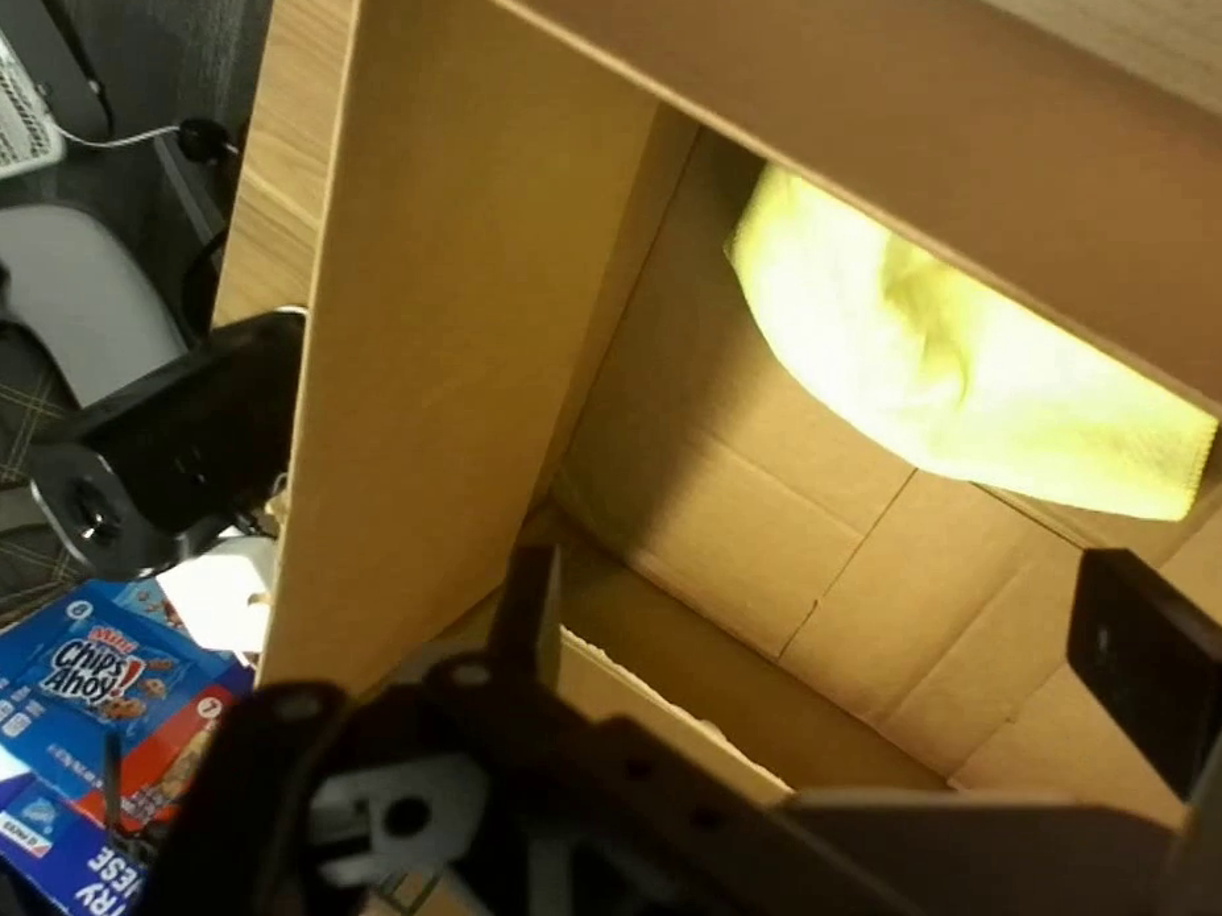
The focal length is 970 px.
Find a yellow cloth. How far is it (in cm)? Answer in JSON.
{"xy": [952, 373], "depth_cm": 37.0}
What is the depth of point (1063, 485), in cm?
38.0
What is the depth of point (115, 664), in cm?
63.9
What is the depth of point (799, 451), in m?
0.504
